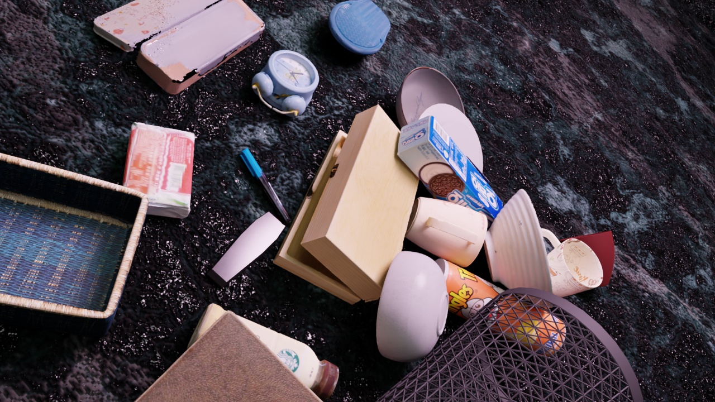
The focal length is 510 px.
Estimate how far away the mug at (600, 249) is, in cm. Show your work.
Opposite edges: (578, 235), (607, 284)
Physical span across the view: about 9.9 cm
Span in the image = sqrt((607 - 578)^2 + (284 - 235)^2) = 57 px
Depth = focal length * physical span / span in the image = 510 * 9.9 / 57 = 88.6 cm
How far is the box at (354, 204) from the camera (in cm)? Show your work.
Opposite edges: (393, 122), (314, 285)
Physical span across the view: about 25.3 cm
Span in the image = sqrt((393 - 314)^2 + (285 - 122)^2) = 181 px
Depth = focal length * physical span / span in the image = 510 * 25.3 / 181 = 71.3 cm
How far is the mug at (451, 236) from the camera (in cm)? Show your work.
Opposite edges: (411, 214), (482, 244)
Physical span across the view: about 11.3 cm
Span in the image = sqrt((482 - 411)^2 + (244 - 214)^2) = 77 px
Depth = focal length * physical span / span in the image = 510 * 11.3 / 77 = 74.8 cm
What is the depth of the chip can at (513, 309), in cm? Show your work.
Opposite edges: (439, 267), (565, 327)
Physical span across the view: about 20.1 cm
Span in the image = sqrt((565 - 439)^2 + (327 - 267)^2) = 140 px
Depth = focal length * physical span / span in the image = 510 * 20.1 / 140 = 73.2 cm
